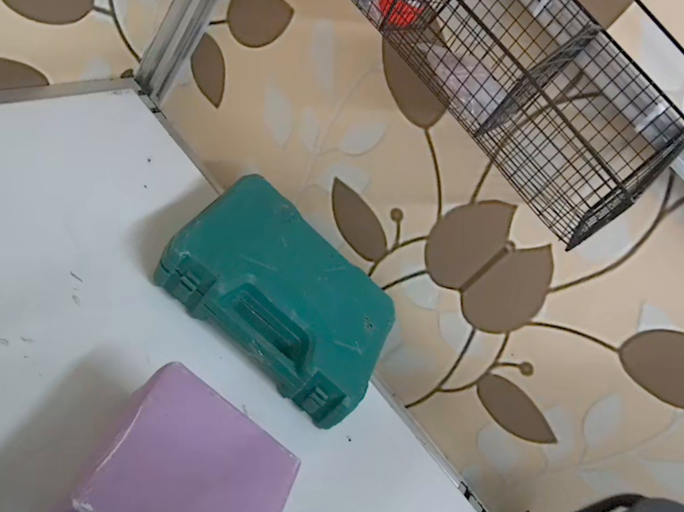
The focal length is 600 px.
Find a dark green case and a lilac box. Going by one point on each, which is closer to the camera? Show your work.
Dark green case: at (256, 273), depth: about 61.7 cm
Lilac box: at (190, 471), depth: about 42.4 cm
Comparison: 42.4 < 61.7
Closer: lilac box
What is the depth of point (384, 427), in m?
0.68
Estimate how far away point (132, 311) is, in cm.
56.5
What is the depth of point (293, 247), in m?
0.68
